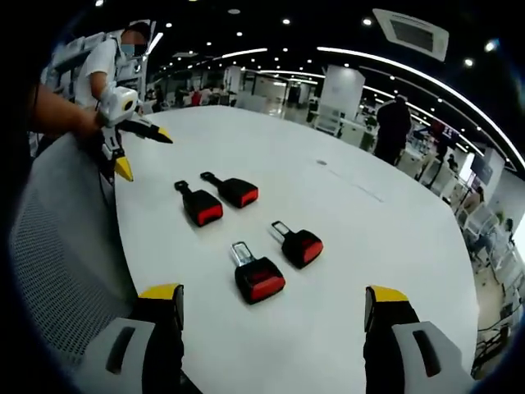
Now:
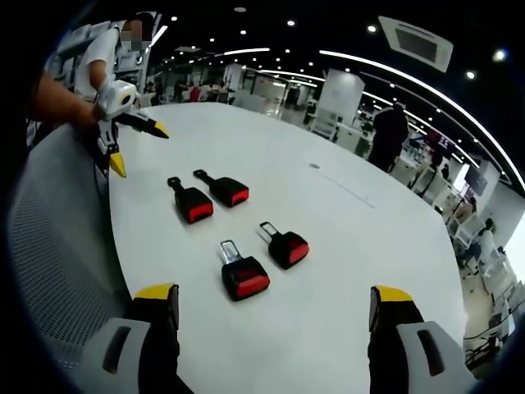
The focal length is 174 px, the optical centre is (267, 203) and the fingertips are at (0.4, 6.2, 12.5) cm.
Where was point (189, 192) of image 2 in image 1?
[197, 195]
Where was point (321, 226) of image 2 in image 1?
[330, 223]
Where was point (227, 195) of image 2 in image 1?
[236, 196]
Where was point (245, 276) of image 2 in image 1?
[259, 277]
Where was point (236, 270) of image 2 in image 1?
[250, 272]
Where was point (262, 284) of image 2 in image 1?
[277, 285]
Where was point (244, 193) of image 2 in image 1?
[254, 193]
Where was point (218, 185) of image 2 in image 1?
[227, 187]
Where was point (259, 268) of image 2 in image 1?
[274, 268]
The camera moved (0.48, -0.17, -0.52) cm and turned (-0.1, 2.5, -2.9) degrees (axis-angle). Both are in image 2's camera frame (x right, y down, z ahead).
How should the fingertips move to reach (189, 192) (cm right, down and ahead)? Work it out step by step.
Same point in image 1: (197, 195)
Lens distortion: small
With the camera's turn undone = (197, 195) rotated by (0.1, -2.5, 2.9) degrees = (189, 191)
Shift in y = 191 - 192 = -1 px, too small to triangulate
Depth ≈ 29.7 cm
Right of the camera ≈ -14.4 cm
Down from the camera ≈ -2.1 cm
From the fingertips = (right, down, depth) - fingertips = (-14.4, -2.1, 29.7) - (0.4, 6.2, 12.5) = (-14.8, -8.3, 17.2) cm
If I closed now, would that point be between the fingertips? no
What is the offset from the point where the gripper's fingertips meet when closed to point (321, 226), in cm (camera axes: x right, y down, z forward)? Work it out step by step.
Same point in image 1: (330, 223)
Lens distortion: small
With the camera's turn undone = (330, 223) rotated by (0.1, -2.5, 2.9) degrees = (320, 225)
Shift in x = 320 - 321 = -1 px, too small to triangulate
Depth ≈ 35.2 cm
Right of the camera ≈ 11.2 cm
Down from the camera ≈ 4.9 cm
From the fingertips = (right, down, depth) - fingertips = (11.2, 4.9, 35.2) - (0.4, 6.2, 12.5) = (10.8, -1.3, 22.7) cm
If I closed now, would that point be between the fingertips? no
